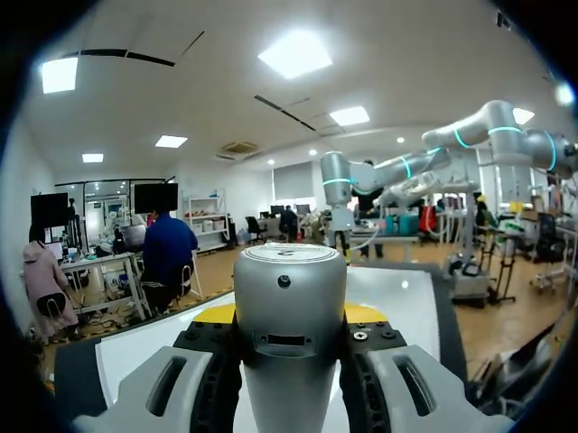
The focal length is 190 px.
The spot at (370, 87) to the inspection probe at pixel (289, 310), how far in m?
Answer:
2.9m
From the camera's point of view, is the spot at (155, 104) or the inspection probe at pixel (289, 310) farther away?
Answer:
My answer is the spot at (155, 104).
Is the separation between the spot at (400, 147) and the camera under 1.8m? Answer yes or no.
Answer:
No.
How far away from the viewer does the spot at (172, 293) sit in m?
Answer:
1.3m, roughly.
